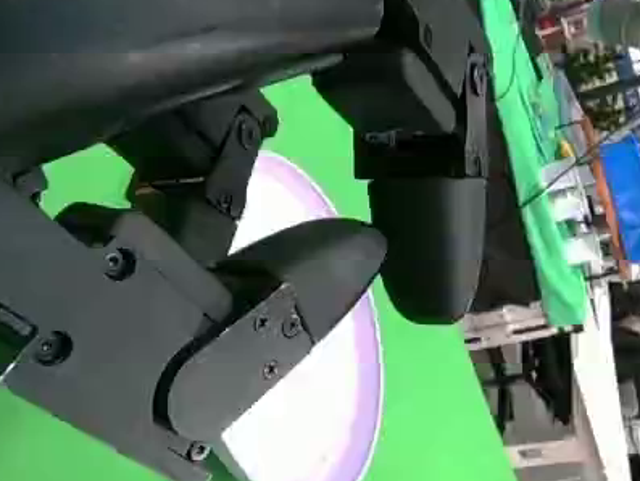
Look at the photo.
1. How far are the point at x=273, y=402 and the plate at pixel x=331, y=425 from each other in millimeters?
about 60 millimetres
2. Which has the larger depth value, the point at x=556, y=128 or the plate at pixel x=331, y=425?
the point at x=556, y=128
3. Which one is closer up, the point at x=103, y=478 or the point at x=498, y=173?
the point at x=103, y=478
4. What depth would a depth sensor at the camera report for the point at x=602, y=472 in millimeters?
about 1329 millimetres
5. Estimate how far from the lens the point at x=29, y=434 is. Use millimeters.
about 231 millimetres
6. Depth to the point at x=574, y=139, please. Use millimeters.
about 1412 millimetres
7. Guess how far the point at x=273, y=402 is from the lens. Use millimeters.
about 344 millimetres
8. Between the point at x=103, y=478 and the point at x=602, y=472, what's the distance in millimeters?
about 1342 millimetres
